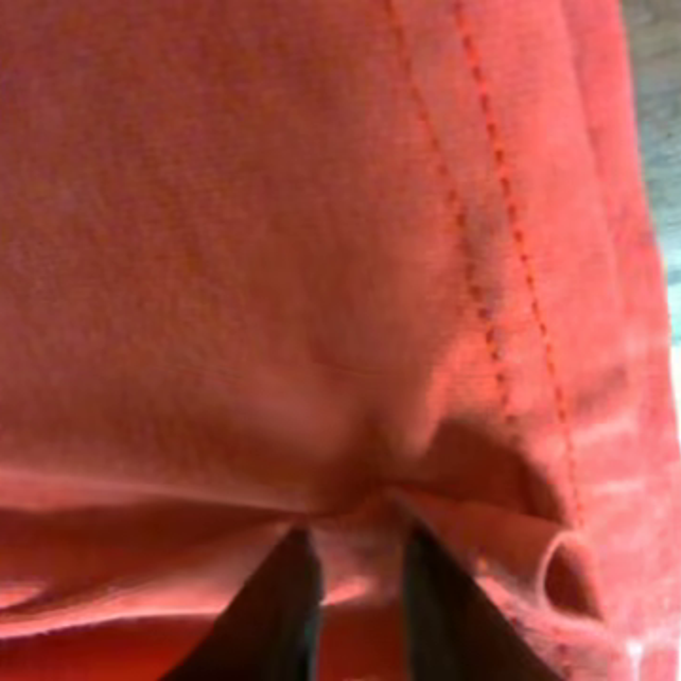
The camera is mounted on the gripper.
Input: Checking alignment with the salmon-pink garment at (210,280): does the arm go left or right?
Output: Left, no doubt.
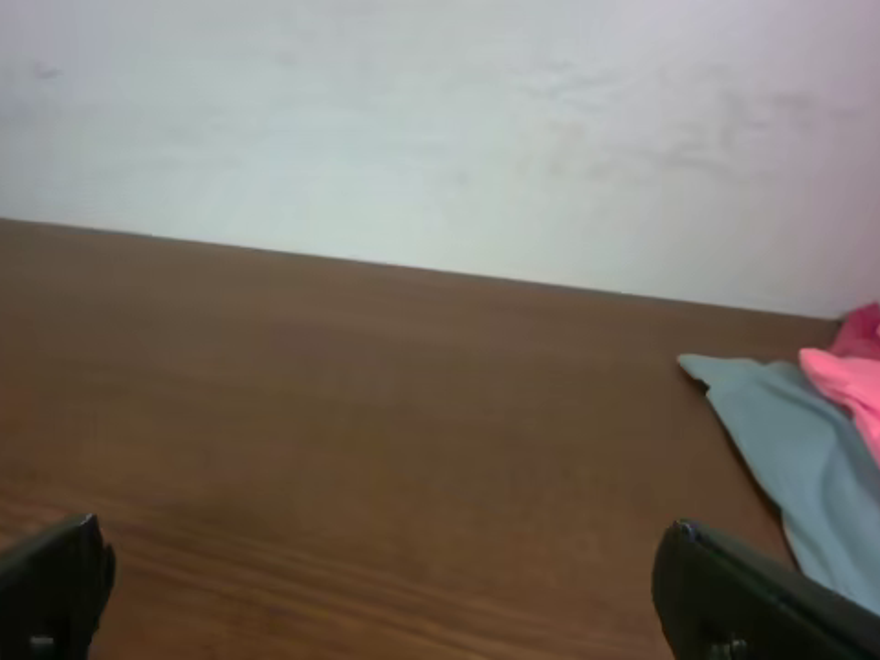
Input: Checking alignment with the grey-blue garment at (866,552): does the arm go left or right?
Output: Right, no doubt.
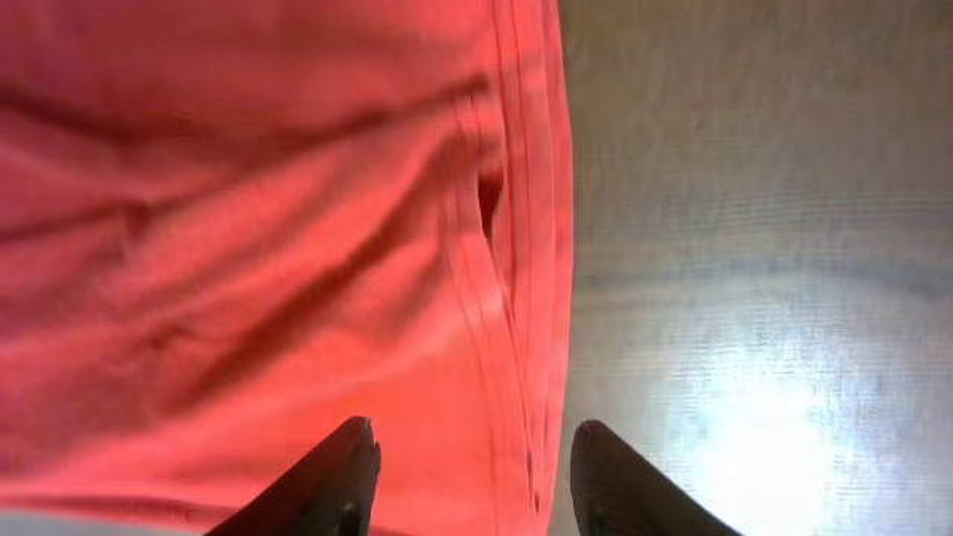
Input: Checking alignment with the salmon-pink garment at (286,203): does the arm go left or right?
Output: Left, no doubt.
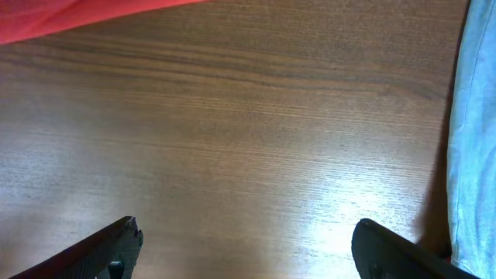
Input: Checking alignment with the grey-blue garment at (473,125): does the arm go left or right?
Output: Right, no doubt.
